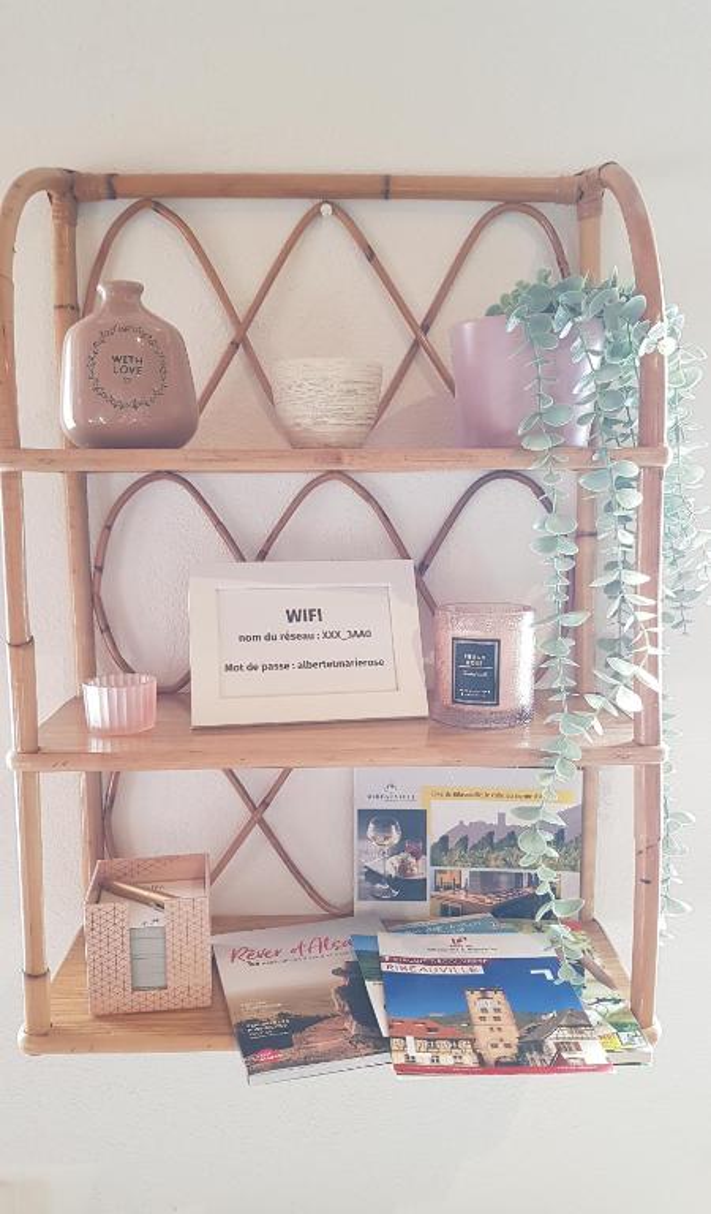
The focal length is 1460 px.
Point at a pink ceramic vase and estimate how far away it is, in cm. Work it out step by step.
Location: (127, 377)
Edges: (106, 283), (141, 446)
Apparent size = √((141 - 106)² + (446 - 283)²) = 167 px
Real size ≈ 14.5 cm
Distance from the camera = focal length × real size / apparent size = 1460 × 14.5 / 167 = 126.8 cm
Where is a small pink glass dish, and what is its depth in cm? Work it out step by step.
Location: (119, 704)
Edges: (84, 705), (154, 701)
Apparent size = √((154 - 84)² + (705 - 701)²) = 70 px
Real size ≈ 6.3 cm
Distance from the camera = focal length × real size / apparent size = 1460 × 6.3 / 70 = 131.4 cm
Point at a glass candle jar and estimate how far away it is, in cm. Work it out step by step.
Location: (484, 664)
Edges: (482, 727), (485, 603)
Apparent size = √((485 - 482)² + (727 - 603)²) = 124 px
Real size ≈ 11.4 cm
Distance from the camera = focal length × real size / apparent size = 1460 × 11.4 / 124 = 134.2 cm
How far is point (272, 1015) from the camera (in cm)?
133.0
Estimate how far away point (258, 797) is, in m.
1.489
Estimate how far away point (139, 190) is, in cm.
139.4
